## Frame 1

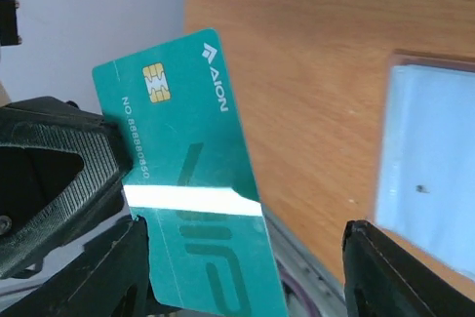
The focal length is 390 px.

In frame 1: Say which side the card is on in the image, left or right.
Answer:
left
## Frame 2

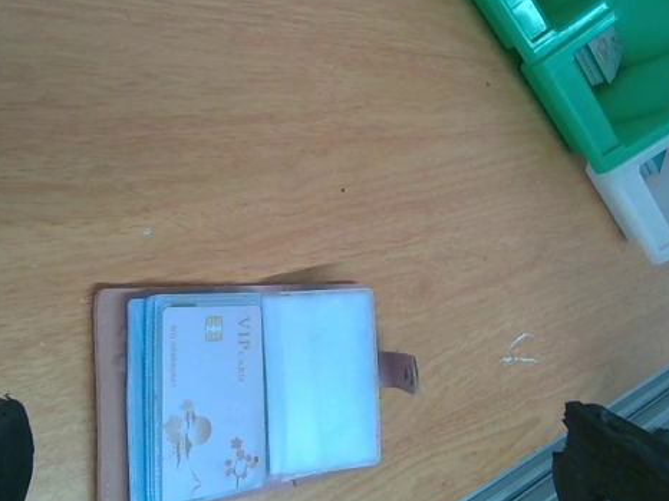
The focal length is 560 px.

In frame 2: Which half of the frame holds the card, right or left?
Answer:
left
